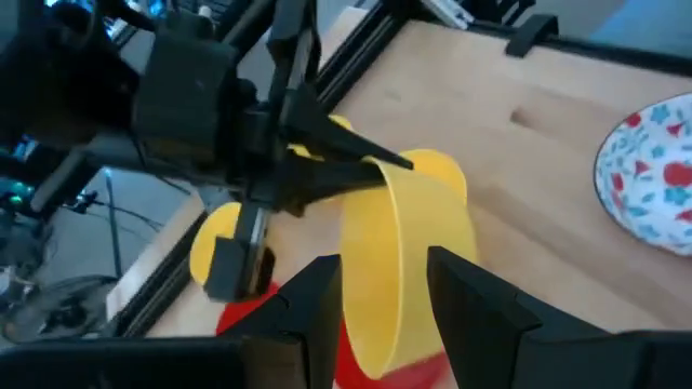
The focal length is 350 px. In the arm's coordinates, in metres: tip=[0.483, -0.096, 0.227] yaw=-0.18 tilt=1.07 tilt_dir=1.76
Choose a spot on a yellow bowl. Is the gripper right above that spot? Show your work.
Yellow bowl: pixel (404, 216)
Where the gripper would land: (529, 363)
Error right in the image ~ -0.011 m
Error up in the image ~ 0.044 m
Image right, in the arm's axes = (cos(yaw), sin(yaw)) = (cos(-0.18), sin(-0.18)) = (0.984, -0.179)
Image up, in the arm's axes = (-sin(yaw), cos(yaw)) = (0.179, 0.984)
Move = error right * image right + error up * image up = -0.011 * (0.984, -0.179) + 0.044 * (0.179, 0.984) = (-0.003, 0.045) m
New position = tip + move = (0.483, -0.096) + (-0.003, 0.045) = (0.480, -0.051) m
Length of the move = sqrt((-0.003)**2 + 0.045**2) = 0.045 m
Lined up (within 0.02 m)? 0.045 >= 0.02, so no
